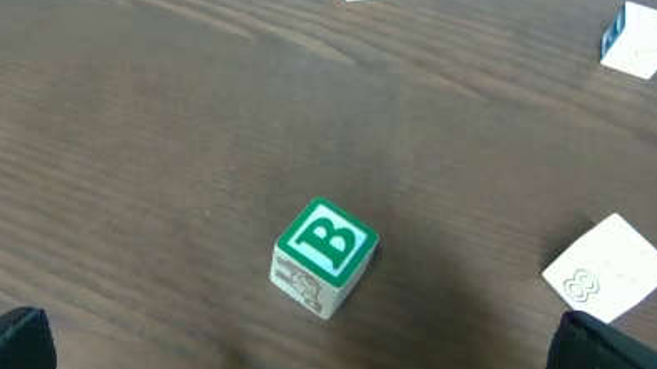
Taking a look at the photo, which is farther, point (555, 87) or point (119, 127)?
point (555, 87)

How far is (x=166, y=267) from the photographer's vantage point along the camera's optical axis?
0.222 meters

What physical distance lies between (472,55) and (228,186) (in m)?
0.173

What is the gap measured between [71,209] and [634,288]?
0.755 ft

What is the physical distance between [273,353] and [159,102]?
138 millimetres

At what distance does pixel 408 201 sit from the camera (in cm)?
26.0

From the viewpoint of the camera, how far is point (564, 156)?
0.292m

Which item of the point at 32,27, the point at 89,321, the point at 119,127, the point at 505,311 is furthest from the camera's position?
the point at 32,27

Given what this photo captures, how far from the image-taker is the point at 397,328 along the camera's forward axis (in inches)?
8.82

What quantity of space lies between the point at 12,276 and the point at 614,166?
29.2 centimetres

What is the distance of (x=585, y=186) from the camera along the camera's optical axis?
0.282 m

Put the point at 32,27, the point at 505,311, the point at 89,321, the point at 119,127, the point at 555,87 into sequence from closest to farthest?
the point at 89,321 < the point at 505,311 < the point at 119,127 < the point at 32,27 < the point at 555,87

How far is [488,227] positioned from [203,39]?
0.183m

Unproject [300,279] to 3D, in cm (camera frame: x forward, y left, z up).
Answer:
(20.8, 1.1, -3.6)

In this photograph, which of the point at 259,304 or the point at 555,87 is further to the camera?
the point at 555,87

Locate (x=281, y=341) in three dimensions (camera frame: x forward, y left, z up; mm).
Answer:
(213, 18, -60)

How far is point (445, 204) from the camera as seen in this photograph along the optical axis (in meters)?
0.262

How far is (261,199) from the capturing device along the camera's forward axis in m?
0.248

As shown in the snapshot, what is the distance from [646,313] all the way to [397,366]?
116 mm

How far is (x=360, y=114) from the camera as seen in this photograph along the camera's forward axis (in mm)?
287

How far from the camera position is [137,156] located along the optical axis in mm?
250

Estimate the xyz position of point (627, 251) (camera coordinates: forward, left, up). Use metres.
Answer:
(0.225, -0.119, -0.026)

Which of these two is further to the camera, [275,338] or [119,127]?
[119,127]
